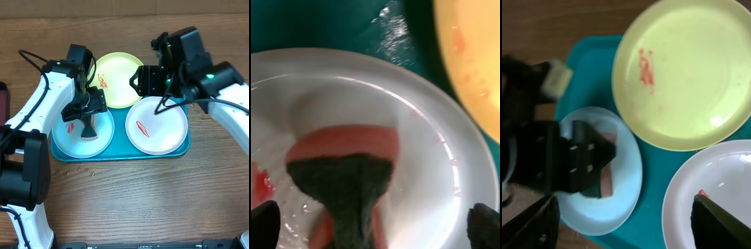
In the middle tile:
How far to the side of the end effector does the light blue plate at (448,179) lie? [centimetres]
Probably 4 cm to the right.
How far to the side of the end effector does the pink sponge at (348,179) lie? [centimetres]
Probably 1 cm to the left.
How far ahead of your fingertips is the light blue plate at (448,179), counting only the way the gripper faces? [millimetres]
That'd be 44 mm.
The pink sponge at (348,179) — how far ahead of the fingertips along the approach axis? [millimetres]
Roughly 10 mm ahead of the tips.
